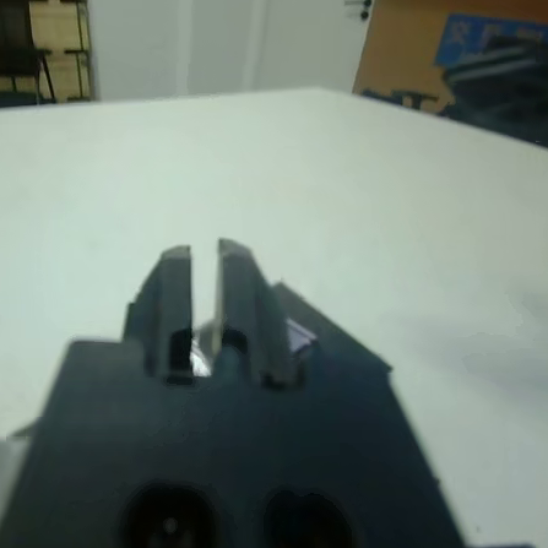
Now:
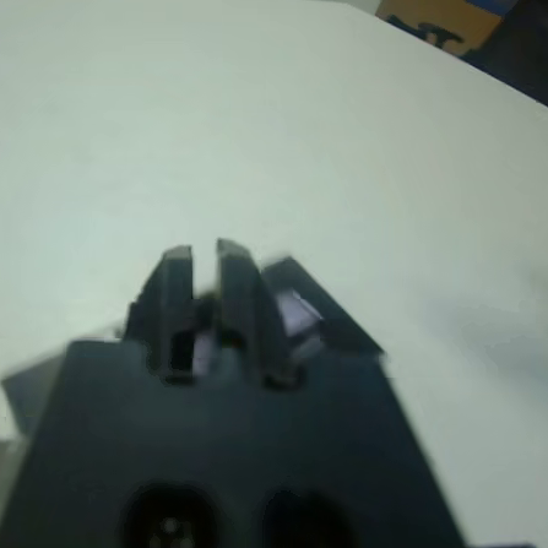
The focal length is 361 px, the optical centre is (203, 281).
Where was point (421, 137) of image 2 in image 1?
[401, 189]
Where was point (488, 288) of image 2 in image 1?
[479, 315]
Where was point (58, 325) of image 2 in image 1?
hidden
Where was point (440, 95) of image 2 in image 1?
[419, 149]
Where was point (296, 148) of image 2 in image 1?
[283, 213]
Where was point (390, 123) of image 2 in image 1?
[371, 180]
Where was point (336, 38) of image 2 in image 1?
[316, 117]
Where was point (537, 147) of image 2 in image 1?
[522, 181]
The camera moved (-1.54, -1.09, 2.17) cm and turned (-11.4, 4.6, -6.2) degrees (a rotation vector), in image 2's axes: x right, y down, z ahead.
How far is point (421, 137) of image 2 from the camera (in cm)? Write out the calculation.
In image 1: (401, 189)
Lens distortion: small
Corrected for the turn = (401, 189) rotated by (11.4, -4.6, 6.2) degrees = (389, 135)
Parallax in x = 389 - 421 = -32 px
Pixels from centre = 389 - 203 = 186 px
Depth = (focal length * move right - pixels from centre * move ahead) / parallax = (361 * (-1.54) - 186 * 2.17) / (-32) = (-555.94 - 403.62) / (-32) = -959.56 / (-32) = 30.0 cm
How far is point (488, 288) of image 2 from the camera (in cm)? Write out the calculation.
In image 1: (479, 315)
Lens distortion: small
Corrected for the turn = (479, 315) rotated by (11.4, -4.6, 6.2) degrees = (433, 270)
Parallax in x = 433 - 488 = -55 px
Pixels from centre = 433 - 203 = 230 px
Depth = (focal length * move right - pixels from centre * move ahead) / parallax = (361 * (-1.54) - 230 * 2.17) / (-55) = (-555.94 - 499.1) / (-55) = -1055.04 / (-55) = 19.2 cm
